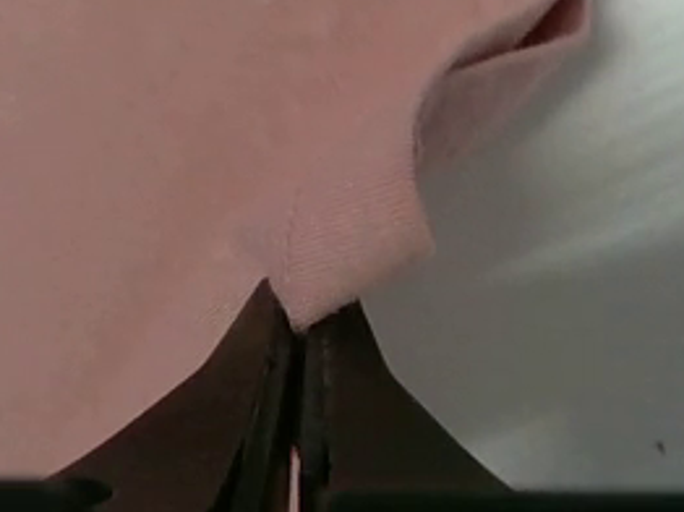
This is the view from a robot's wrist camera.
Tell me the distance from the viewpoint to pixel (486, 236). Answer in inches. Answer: From the viewpoint of this photo, pixel (486, 236) is 7.6 in away.
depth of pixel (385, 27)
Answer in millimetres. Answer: Along the camera's viewing axis, pixel (385, 27) is 189 mm out.
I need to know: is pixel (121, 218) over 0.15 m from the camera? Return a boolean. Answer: True
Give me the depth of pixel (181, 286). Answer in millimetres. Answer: Looking through the camera, pixel (181, 286) is about 214 mm away.
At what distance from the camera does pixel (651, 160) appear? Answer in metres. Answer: Along the camera's viewing axis, pixel (651, 160) is 0.181 m out.
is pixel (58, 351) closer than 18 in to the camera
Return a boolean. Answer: True
